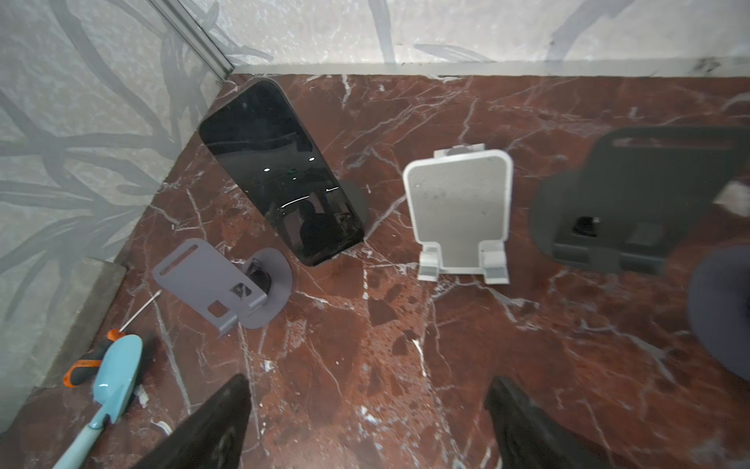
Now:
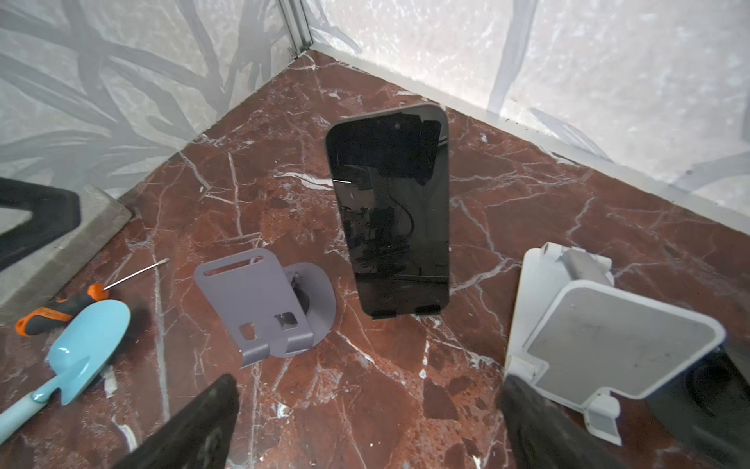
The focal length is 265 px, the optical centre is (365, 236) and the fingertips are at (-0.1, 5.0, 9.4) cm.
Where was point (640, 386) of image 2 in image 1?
[498, 228]
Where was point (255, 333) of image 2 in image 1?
[225, 311]
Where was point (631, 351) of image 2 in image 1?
[473, 203]
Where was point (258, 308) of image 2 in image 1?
[213, 287]
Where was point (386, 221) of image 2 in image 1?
[283, 184]
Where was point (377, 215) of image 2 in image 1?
[270, 182]
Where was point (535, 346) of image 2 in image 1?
[421, 232]
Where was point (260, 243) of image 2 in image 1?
[226, 249]
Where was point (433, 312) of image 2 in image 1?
[358, 243]
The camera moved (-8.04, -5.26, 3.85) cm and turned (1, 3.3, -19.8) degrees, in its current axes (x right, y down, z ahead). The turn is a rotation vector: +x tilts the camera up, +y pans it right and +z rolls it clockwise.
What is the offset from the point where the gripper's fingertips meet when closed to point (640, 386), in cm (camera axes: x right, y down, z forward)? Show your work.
In image 1: (498, 228)
Lens distortion: small
Corrected for the turn = (498, 228) rotated by (-1, -3.3, 19.8) degrees = (474, 274)
Disparity in x = 474 − 640 = -166 px
Pixels from centre = 474 − 365 = 109 px
Depth = (focal length × move right − pixels from centre × move ahead) ÷ disparity = (265 × (-8.04) − 109 × 3.85) ÷ (-166) = (-2130.6 − 419.65) ÷ (-166) = -2550.25 ÷ (-166) = 15.4 cm
Right of the camera ≈ 16.1 cm
Down from the camera ≈ 8.2 cm
From the fingertips = (right, down, depth) − fingertips = (16.1, 8.2, 15.4) − (-0.1, 5.0, 9.4) = (16.2, 3.2, 6.0) cm
Would the fingertips close on that exact spot? no
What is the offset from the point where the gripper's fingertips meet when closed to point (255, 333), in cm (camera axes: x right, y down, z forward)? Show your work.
In image 1: (225, 311)
Lens distortion: small
Corrected for the turn = (225, 311) rotated by (-1, -3.3, 19.8) degrees = (186, 262)
Disparity in y = 262 − 333 = -71 px
Pixels from centre = 262 − 236 = 26 px
Depth = (focal length × move down − pixels from centre × move ahead) ÷ disparity = (265 × (-5.26) − 26 × 3.85) ÷ (-71) = (-1393.9 − 100.1) ÷ (-71) = -1494 ÷ (-71) = 21.0 cm
Right of the camera ≈ -8.7 cm
Down from the camera ≈ 7.2 cm
From the fingertips = (right, down, depth) − fingertips = (-8.7, 7.2, 21.0) − (-0.1, 5.0, 9.4) = (-8.6, 2.2, 11.6) cm
Would the fingertips close on that exact spot? no
